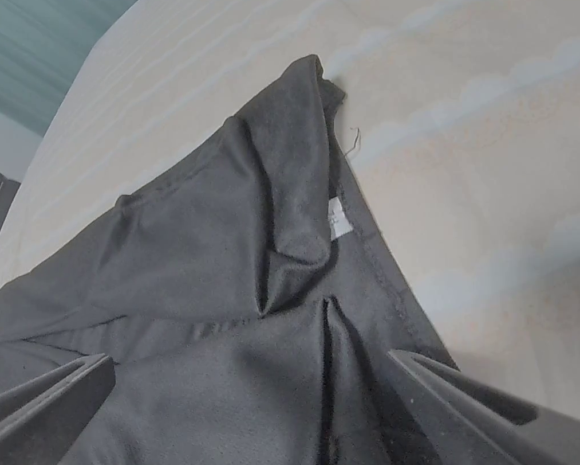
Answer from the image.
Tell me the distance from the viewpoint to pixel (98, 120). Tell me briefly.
I'd estimate 41.3 cm.
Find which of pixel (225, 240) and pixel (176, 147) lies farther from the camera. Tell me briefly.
Pixel (176, 147) is more distant.
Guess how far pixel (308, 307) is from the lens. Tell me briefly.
It's roughly 12.0 cm from the lens.
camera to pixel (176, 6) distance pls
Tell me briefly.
Roughly 46.1 cm from the viewpoint.
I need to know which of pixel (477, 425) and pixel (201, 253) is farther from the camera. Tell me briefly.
Looks like pixel (201, 253).
